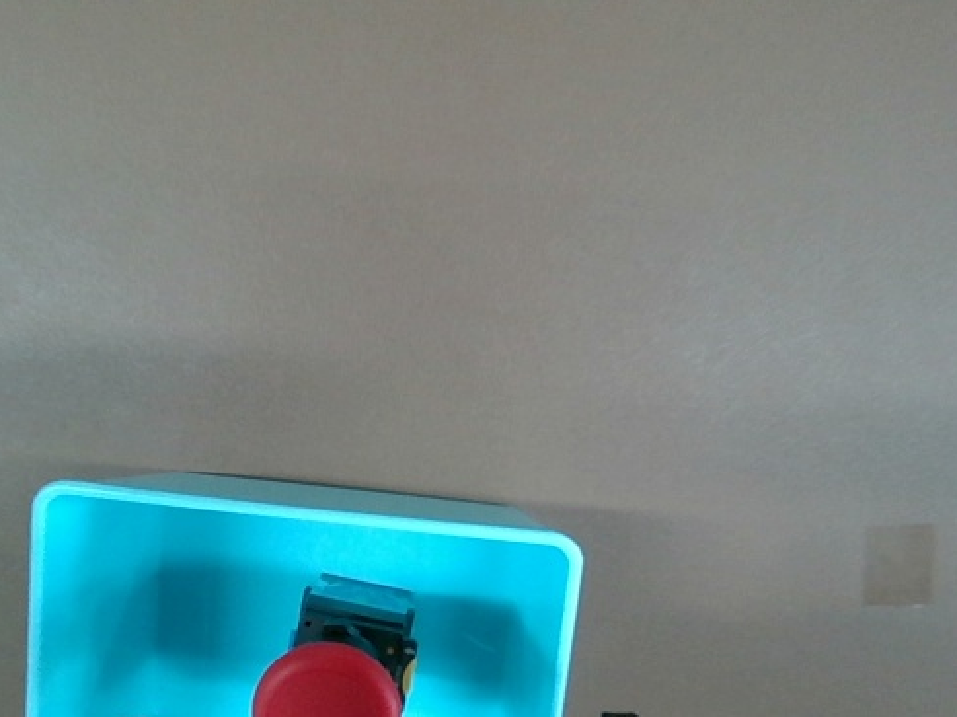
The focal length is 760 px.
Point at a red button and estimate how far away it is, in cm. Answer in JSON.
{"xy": [326, 702], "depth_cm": 18.8}
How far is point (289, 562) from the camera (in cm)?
26.4
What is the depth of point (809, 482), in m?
0.259
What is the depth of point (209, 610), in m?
0.267
